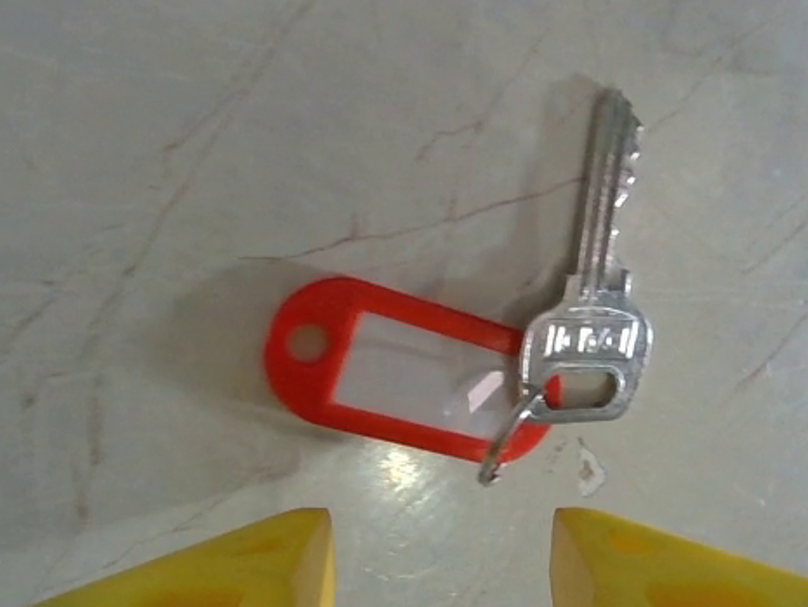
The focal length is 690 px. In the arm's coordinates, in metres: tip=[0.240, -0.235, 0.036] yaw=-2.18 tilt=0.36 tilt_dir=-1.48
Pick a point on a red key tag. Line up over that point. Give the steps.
Red key tag: at (437, 364)
Where the gripper would land: (408, 478)
Error right in the image ≈ 0.005 m
Error up in the image ≈ 0.019 m
Image right, in the arm's axes = (cos(yaw), sin(yaw)) = (cos(-2.18), sin(-2.18)) = (-0.572, -0.820)
Image up, in the arm's axes = (-sin(yaw), cos(yaw)) = (0.820, -0.572)
Move = error right * image right + error up * image up = 0.005 * (-0.572, -0.820) + 0.019 * (0.820, -0.572) = (0.013, -0.015) m
New position = tip + move = (0.240, -0.235) + (0.013, -0.015) = (0.253, -0.250) m
Distance to move = sqrt(0.013^2 + (-0.015)^2) = 0.01985 m
Lined up before the move (within 0.02 m)? 0.01985 < 0.02, so yes
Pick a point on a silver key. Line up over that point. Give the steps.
Silver key: at (595, 333)
Where the gripper would land: (408, 478)
Error right in the image ≈ 0.032 m
Error up in the image ≈ 0.022 m
Image right, in the arm's axes = (cos(yaw), sin(yaw)) = (cos(-2.18), sin(-2.18)) = (-0.572, -0.820)
Image up, in the arm's axes = (-sin(yaw), cos(yaw)) = (0.820, -0.572)
Move = error right * image right + error up * image up = 0.032 * (-0.572, -0.820) + 0.022 * (0.820, -0.572) = (0.000, -0.039) m
New position = tip + move = (0.240, -0.235) + (0.000, -0.039) = (0.240, -0.274) m
Distance to move = sqrt(0.000^2 + (-0.039)^2) = 0.039 m
Lined up before the move (within 0.02 m)? 0.039 >= 0.02, so no
